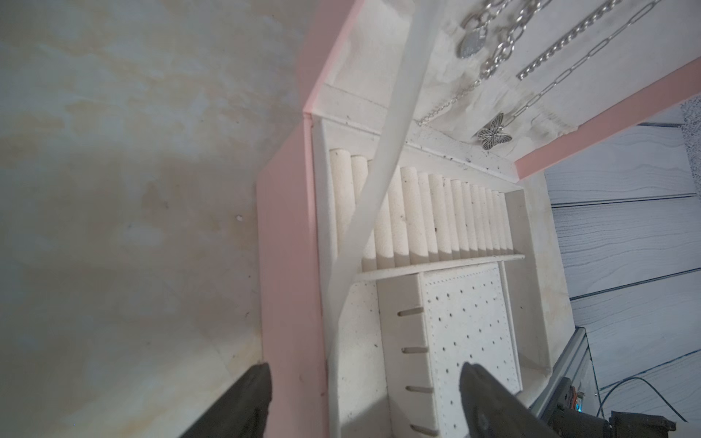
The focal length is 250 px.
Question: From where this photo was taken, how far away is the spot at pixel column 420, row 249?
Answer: Somewhere near 6 in.

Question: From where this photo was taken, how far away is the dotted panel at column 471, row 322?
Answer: Somewhere near 7 in.

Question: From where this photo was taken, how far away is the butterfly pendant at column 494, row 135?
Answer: Somewhere near 7 in.

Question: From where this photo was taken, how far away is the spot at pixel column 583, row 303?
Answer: Somewhere near 23 in.

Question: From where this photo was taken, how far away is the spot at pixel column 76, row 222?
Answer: Somewhere near 4 in.

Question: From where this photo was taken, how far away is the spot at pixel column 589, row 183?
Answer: Somewhere near 22 in.

